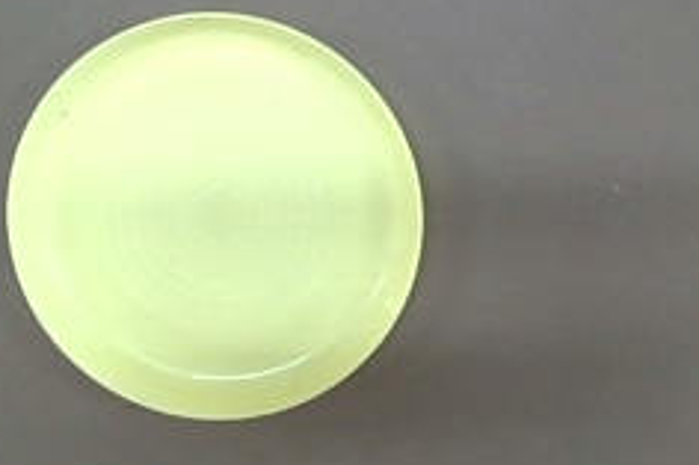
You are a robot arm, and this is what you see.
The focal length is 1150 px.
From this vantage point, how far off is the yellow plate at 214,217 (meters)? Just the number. 0.53
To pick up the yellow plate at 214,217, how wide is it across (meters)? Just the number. 0.19
